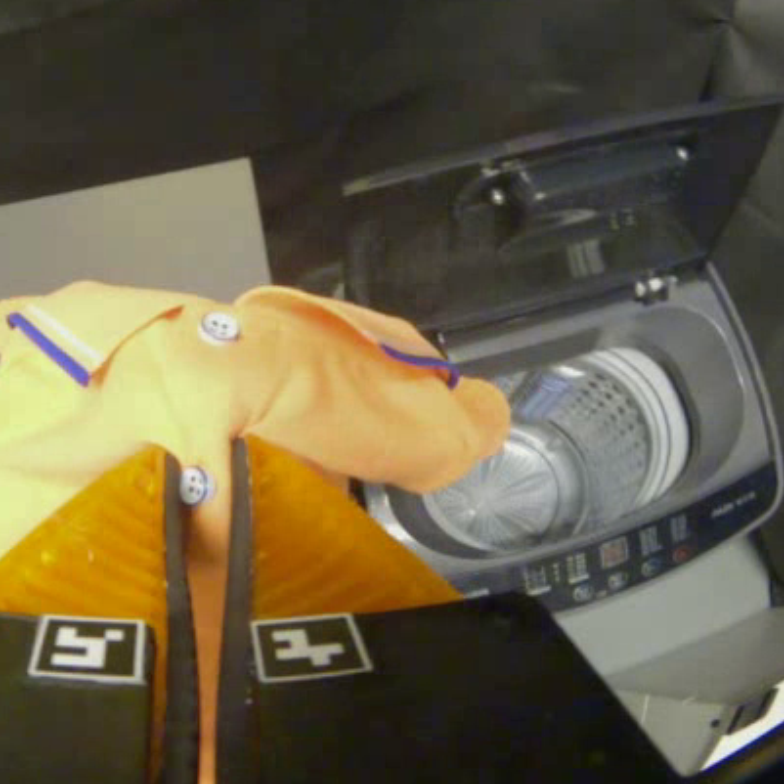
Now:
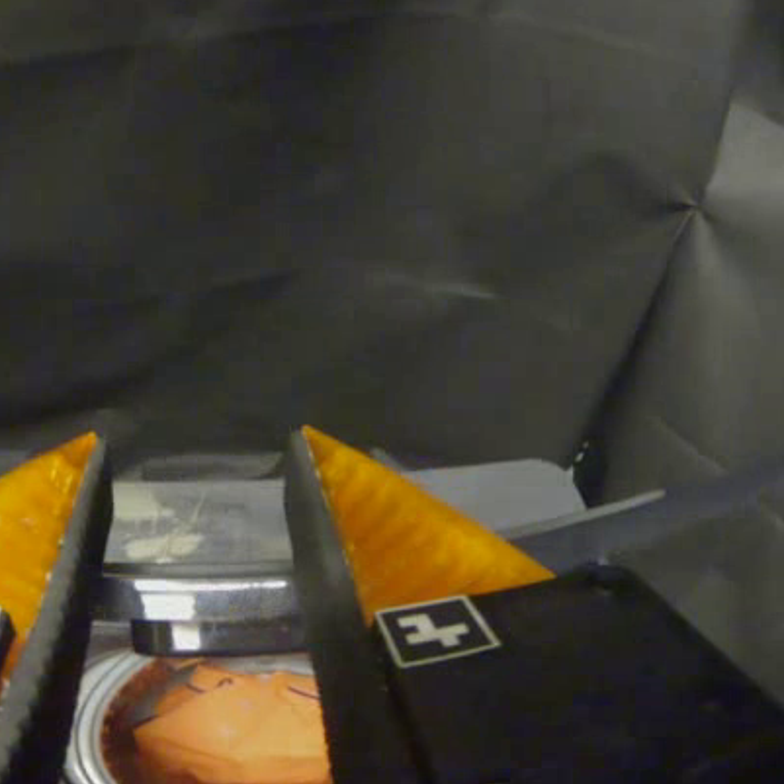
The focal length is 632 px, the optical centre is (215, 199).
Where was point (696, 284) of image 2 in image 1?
[735, 78]
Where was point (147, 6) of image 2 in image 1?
out of view
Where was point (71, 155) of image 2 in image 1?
[274, 29]
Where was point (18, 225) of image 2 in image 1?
[233, 90]
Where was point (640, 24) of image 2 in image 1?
out of view
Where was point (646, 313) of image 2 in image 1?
[692, 98]
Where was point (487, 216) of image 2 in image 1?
[571, 33]
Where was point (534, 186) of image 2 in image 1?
[602, 10]
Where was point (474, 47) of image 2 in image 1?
out of view
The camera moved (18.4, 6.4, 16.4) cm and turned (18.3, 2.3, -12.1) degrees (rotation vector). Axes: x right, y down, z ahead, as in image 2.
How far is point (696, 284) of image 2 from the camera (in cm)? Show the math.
Match in image 1: (735, 78)
Lens distortion: too large to triangulate
Depth ~ 50.5 cm
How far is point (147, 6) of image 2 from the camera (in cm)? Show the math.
Match in image 1: out of view, so can't triangulate
Depth ~ 46.4 cm
